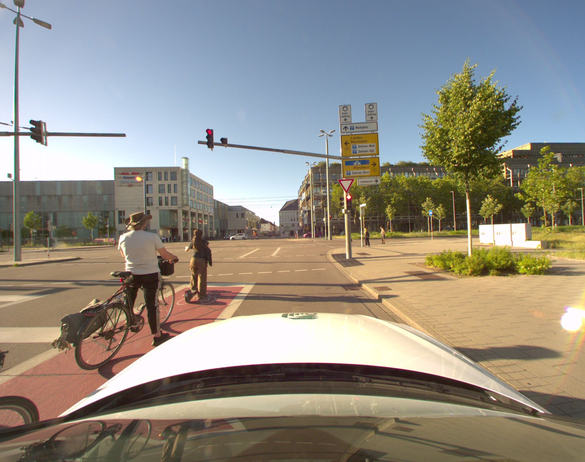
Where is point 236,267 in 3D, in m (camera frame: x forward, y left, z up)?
(9.32, 2.56, -1.57)

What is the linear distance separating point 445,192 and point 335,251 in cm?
5974

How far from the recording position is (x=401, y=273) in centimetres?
702

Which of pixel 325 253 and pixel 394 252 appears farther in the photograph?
pixel 325 253

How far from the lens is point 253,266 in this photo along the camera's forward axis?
30.4 feet

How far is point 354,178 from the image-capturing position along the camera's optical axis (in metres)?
11.3

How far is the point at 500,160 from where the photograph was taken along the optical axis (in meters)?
6.94

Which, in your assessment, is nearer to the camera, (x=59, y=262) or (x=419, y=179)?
(x=59, y=262)

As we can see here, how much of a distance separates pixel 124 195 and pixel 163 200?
417 inches

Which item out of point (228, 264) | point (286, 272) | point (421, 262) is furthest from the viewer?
point (228, 264)

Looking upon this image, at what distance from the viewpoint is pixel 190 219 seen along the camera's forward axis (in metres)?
67.5

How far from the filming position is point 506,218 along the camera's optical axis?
70.5 m

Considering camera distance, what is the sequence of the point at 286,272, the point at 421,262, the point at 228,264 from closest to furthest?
the point at 286,272
the point at 421,262
the point at 228,264

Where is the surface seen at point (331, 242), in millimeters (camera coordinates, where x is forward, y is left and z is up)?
(24658, -3892, -1430)

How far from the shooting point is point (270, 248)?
780 inches

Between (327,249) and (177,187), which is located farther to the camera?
(177,187)

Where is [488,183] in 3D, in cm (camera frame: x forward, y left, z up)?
(5963, -5220, 1235)

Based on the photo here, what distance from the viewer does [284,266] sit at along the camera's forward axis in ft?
30.2

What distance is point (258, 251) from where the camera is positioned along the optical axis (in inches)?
647

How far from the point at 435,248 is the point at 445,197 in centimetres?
5386

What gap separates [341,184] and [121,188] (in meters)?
71.0

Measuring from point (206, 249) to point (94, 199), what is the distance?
252ft

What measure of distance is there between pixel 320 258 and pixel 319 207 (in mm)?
55197
